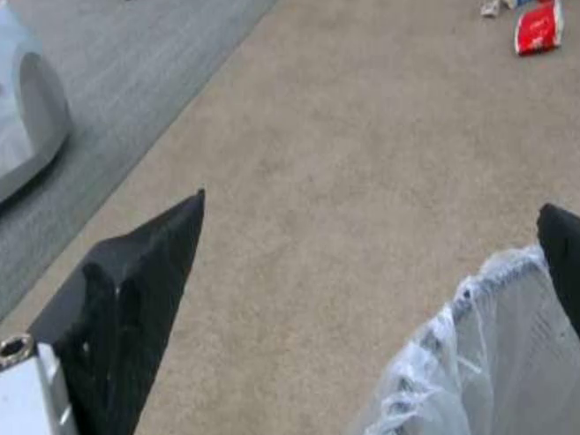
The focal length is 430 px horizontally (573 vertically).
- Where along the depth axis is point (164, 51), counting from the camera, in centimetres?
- 140.4 cm.
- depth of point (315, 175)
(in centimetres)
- 77.9 cm.
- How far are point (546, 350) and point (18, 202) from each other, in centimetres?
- 101.9 cm.
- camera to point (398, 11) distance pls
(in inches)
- 48.4 in.
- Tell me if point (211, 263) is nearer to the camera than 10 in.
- No.
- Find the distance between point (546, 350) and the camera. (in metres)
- 0.222 m.
